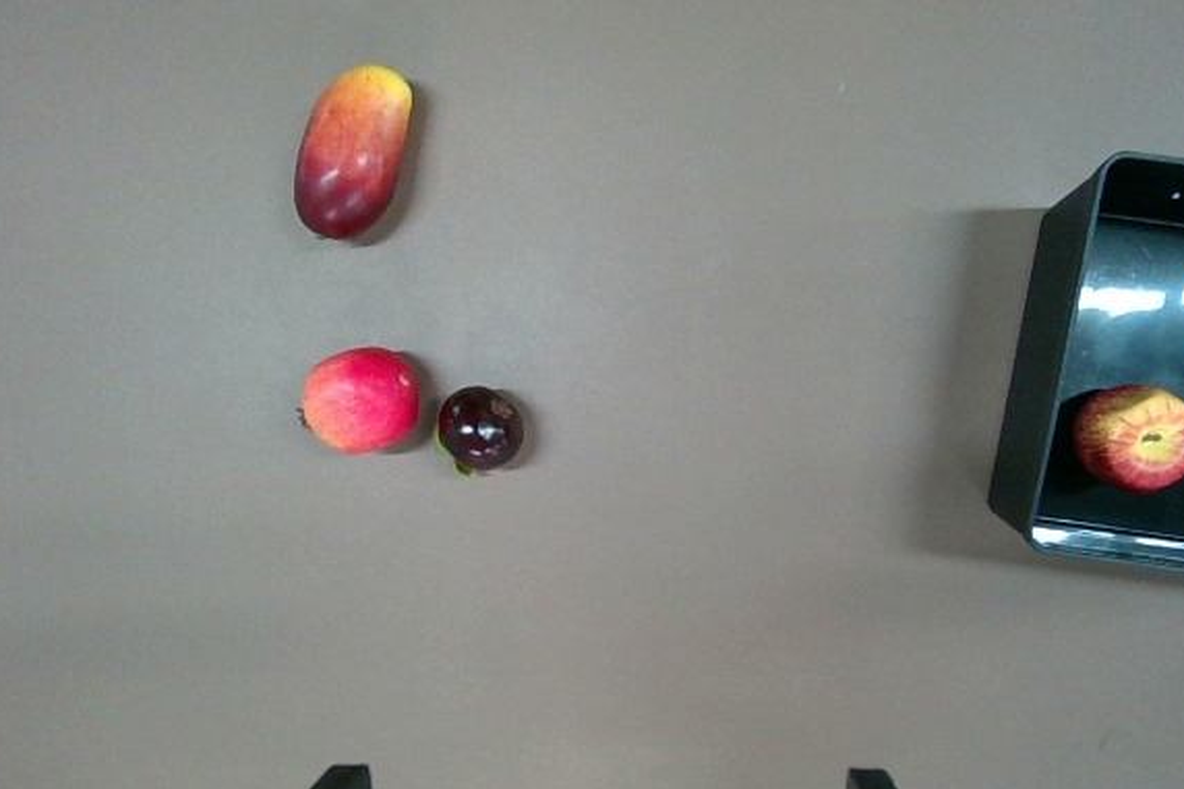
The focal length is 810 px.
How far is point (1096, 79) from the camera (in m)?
0.55
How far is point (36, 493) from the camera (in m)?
0.64
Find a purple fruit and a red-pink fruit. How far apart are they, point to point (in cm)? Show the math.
Purple fruit: at (479, 427), depth: about 56.0 cm
Red-pink fruit: at (361, 400), depth: about 54.7 cm
Offset across the image: about 8.0 cm
Depth offset = 56.0 - 54.7 = 1.3 cm
Total distance = sqrt(offset across the image^2 + depth offset^2) = sqrt(8.0^2 + 1.3^2) = 8.1 cm
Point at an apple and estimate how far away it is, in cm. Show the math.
Location: (1137, 440)
Edge pixels: (1138, 386), (1138, 491)
Span in pixels = 491 - 386 = 105 px
Actual span: about 7.0 cm
Distance from the camera = focal length * actual span / span in pixels = 810 * 7.0 / 105 = 54.0 cm
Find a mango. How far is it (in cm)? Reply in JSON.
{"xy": [352, 150], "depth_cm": 53.8}
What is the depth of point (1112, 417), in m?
0.53
